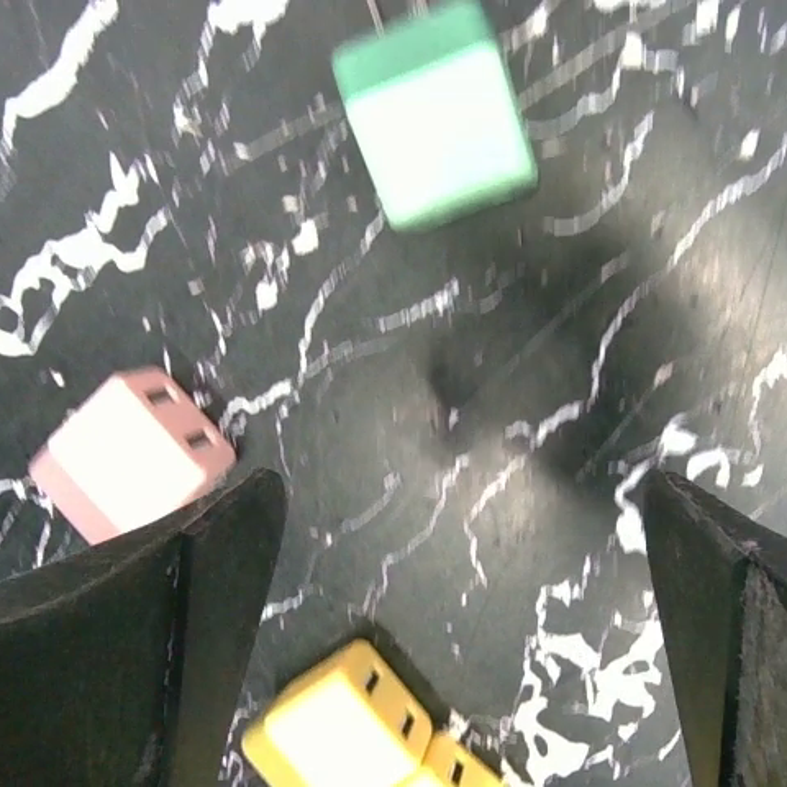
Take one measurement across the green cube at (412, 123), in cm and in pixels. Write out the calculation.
Physical size ≈ 4.1 cm
Edge pixels: (359, 144), (511, 87)
Apparent size = √((511 - 359)² + (144 - 87)²) = 162 px
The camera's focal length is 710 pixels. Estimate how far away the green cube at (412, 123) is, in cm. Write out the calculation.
Distance from the camera = focal length × physical size / apparent size = 710 × 4.1 / 162 = 18.0 cm
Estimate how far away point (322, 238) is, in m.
0.21
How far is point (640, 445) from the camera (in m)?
0.21
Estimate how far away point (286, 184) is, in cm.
21.1
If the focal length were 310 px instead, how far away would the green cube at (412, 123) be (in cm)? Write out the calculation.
Distance from the camera = focal length × physical size / apparent size = 310 × 4.1 / 162 = 7.8 cm
